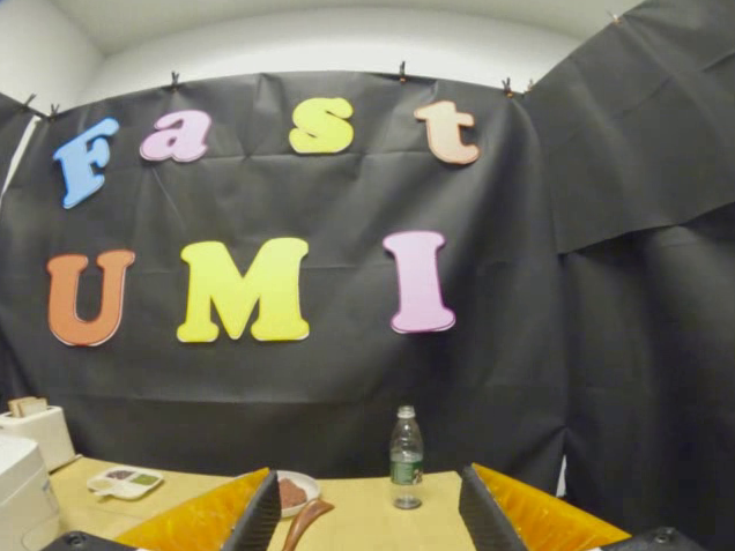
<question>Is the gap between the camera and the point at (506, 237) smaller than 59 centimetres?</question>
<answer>No.</answer>
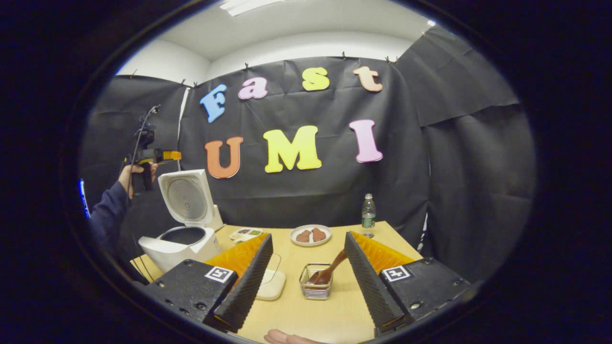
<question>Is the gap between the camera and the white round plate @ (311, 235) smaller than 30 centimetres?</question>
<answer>No.</answer>
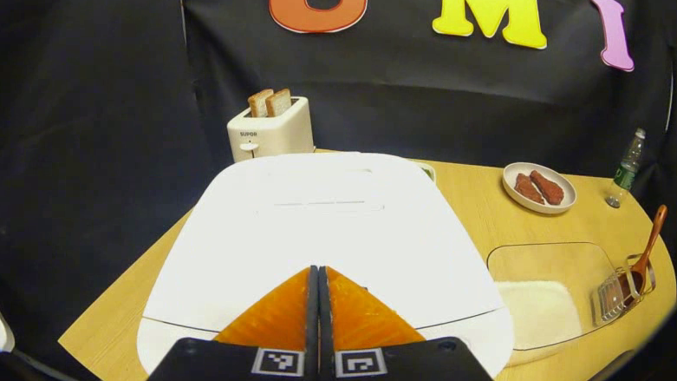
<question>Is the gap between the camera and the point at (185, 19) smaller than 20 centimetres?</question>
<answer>No.</answer>
